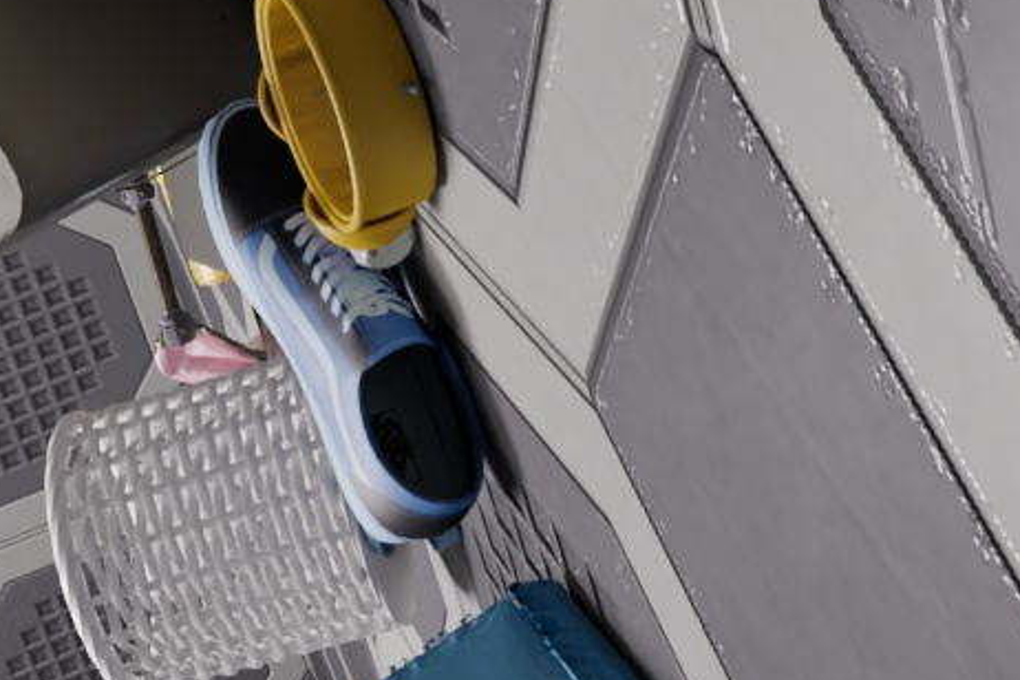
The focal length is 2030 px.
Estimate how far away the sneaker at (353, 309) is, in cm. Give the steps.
Edges: (230, 105), (448, 531)
Real size across the view ≈ 23.6 cm
Size in the image = √((448 − 230)² + (531 − 105)²) = 479 px
Distance from the camera = focal length × real size ÷ size in the image = 2030 × 23.6 ÷ 479 = 100.0 cm
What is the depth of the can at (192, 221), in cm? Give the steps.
Edges: (171, 164), (209, 285)
Real size across the view ≈ 10.1 cm
Size in the image = √((209 − 171)² + (285 − 164)²) = 127 px
Distance from the camera = focal length × real size ÷ size in the image = 2030 × 10.1 ÷ 127 = 161.4 cm
